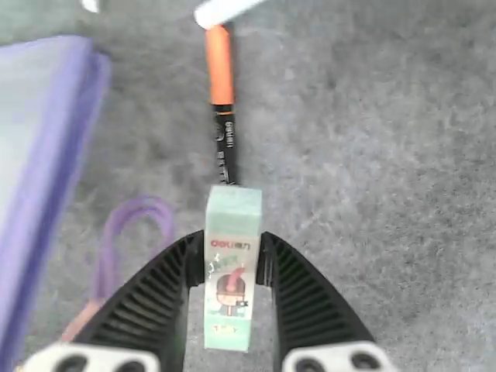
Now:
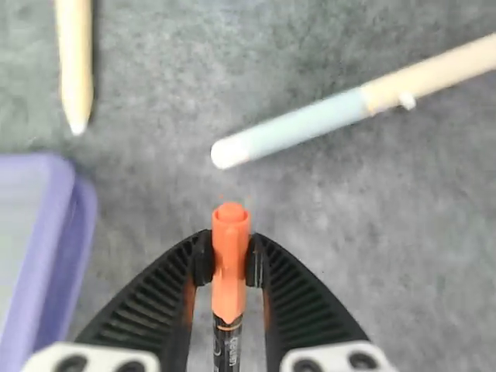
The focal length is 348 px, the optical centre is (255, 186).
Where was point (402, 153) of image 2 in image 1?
[346, 10]
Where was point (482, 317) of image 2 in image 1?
[438, 160]
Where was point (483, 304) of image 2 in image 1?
[437, 146]
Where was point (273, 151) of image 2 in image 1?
[244, 17]
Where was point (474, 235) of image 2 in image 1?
[416, 80]
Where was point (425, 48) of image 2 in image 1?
out of view
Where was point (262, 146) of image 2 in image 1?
[234, 11]
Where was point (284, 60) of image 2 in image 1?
out of view
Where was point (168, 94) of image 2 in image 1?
out of view
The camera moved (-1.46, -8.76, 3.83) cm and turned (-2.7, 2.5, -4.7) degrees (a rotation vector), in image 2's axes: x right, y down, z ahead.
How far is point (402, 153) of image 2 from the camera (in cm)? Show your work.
Same point in image 1: (346, 10)
Lens distortion: small
Corrected for the turn = (346, 10) rotated by (2.7, -2.5, 4.7) degrees = (347, -1)
Shift in y = -1 − 153 = -154 px
Pixels from centre = -1 − 186 = -187 px
Depth = (focal length × move down − pixels from centre × move ahead) ÷ shift = (348 × (-8.76) − (-187) × 3.83) ÷ (-154) = (-3048.48 − (-716.21)) ÷ (-154) = -2332.27 ÷ (-154) = 15.1 cm
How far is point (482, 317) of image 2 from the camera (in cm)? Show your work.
Same point in image 1: (438, 160)
Lens distortion: small
Corrected for the turn = (438, 160) rotated by (2.7, -2.5, 4.7) degrees = (422, 158)
Shift in y = 158 − 317 = -159 px
Pixels from centre = 158 − 186 = -28 px
Depth = (focal length × move down − pixels from centre × move ahead) ÷ shift = (348 × (-8.76) − (-28) × 3.83) ÷ (-159) = (-3048.48 − (-107.24)) ÷ (-159) = -2941.24 ÷ (-159) = 18.5 cm
